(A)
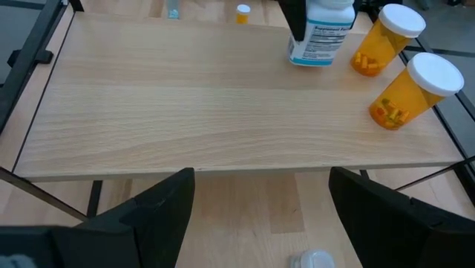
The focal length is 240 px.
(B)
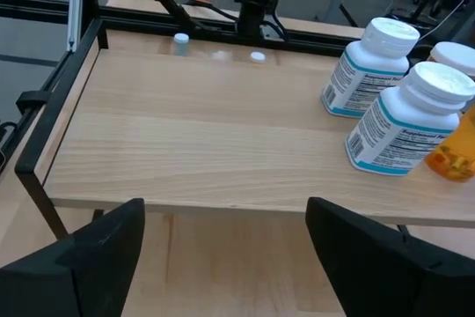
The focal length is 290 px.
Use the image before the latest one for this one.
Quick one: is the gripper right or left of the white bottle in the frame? left
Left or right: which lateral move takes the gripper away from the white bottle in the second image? left
